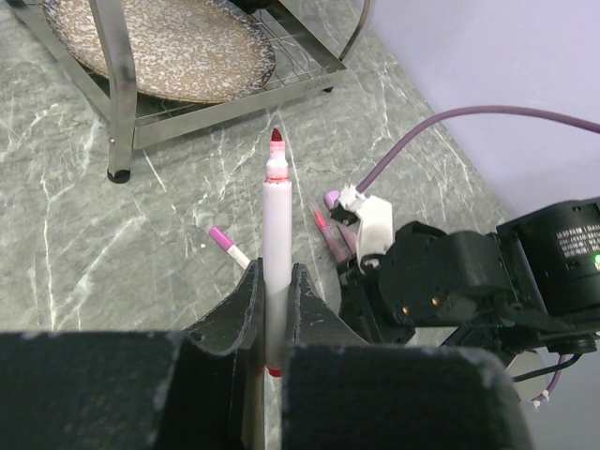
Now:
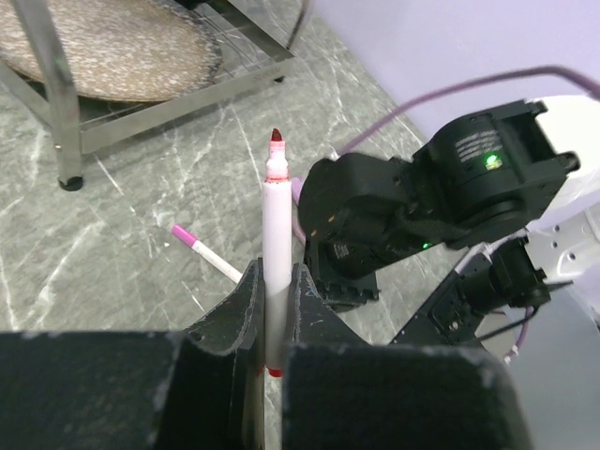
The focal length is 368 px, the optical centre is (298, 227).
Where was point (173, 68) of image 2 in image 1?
[227, 71]
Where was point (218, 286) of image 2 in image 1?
hidden
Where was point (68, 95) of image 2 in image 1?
[129, 91]
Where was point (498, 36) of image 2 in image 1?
[560, 63]
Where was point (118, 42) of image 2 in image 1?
[177, 41]
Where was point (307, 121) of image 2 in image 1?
[351, 134]
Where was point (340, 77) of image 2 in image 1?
[388, 91]
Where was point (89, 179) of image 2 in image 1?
[136, 173]
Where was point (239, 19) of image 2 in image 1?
[294, 26]
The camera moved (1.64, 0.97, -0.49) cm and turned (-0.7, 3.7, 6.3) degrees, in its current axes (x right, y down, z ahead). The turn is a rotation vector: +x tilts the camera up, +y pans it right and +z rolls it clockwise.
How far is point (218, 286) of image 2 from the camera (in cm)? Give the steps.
Match in image 1: hidden, so can't triangulate
Estimated depth ≈ 41.2 cm
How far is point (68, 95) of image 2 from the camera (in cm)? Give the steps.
Match in image 1: (129, 91)
Lens distortion: small
With the camera's turn undone = (129, 91) rotated by (0.7, -3.7, -6.3) degrees = (84, 103)
Disparity in x = 84 - 68 = 16 px
Pixels from centre = 84 - 298 = -214 px
Depth = (focal length * move right - pixels from centre * move ahead) / disparity = (368 * 1.64 - (-214) * (-0.49)) / 16 = (603.52 - 104.86) / 16 = 498.66 / 16 = 31.2 cm
